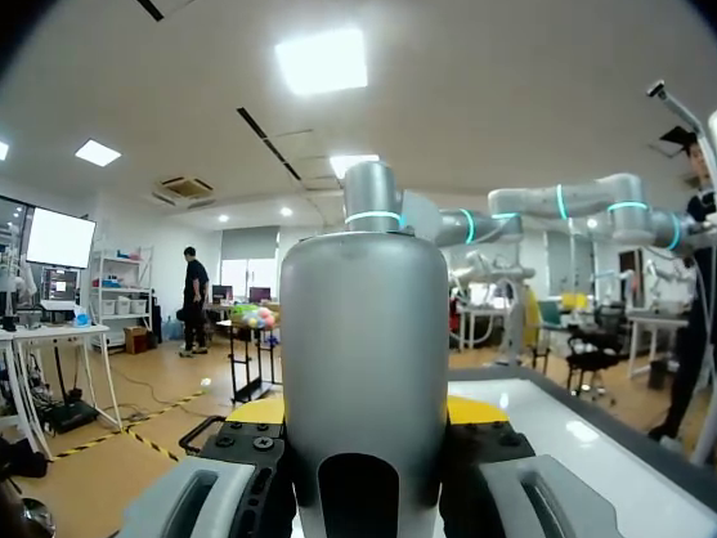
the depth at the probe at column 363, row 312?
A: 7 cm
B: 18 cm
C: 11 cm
A
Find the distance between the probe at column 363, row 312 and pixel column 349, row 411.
3 cm.
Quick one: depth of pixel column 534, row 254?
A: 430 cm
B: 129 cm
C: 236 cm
A
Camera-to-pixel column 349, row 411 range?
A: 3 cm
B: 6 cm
B
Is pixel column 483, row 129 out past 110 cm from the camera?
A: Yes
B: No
A
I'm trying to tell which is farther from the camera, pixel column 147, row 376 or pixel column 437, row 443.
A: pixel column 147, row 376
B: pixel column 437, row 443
A
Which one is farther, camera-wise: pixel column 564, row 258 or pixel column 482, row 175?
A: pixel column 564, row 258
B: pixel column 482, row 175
A
